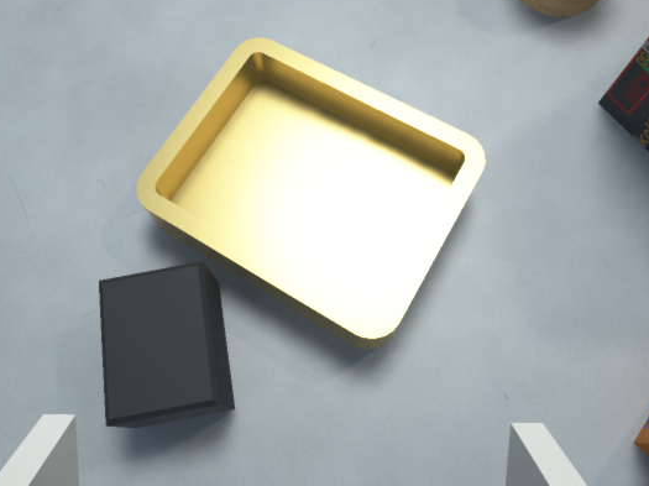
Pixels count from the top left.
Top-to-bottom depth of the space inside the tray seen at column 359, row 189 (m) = 0.02
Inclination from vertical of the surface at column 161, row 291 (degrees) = 90
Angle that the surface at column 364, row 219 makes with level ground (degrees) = 0
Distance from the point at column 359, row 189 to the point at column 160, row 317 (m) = 0.08
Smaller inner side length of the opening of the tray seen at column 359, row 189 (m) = 0.06
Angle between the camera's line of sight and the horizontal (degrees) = 73
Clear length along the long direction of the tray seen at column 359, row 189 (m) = 0.08
